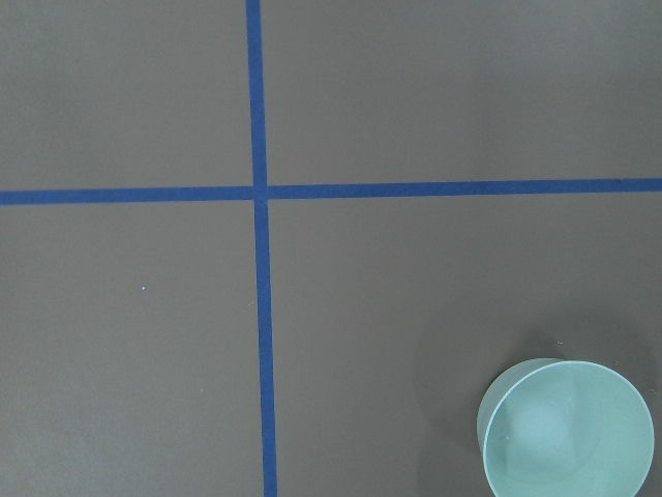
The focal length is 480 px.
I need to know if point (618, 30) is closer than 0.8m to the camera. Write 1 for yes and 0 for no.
1
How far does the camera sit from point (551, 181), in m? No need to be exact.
Estimated at 0.36m.
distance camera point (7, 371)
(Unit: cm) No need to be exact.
It's roughly 35cm from the lens.
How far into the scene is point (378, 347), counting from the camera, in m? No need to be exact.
Somewhere near 0.36m.
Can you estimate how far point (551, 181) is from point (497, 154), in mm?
Just about 47mm.
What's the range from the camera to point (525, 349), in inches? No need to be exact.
Roughly 14in from the viewpoint.
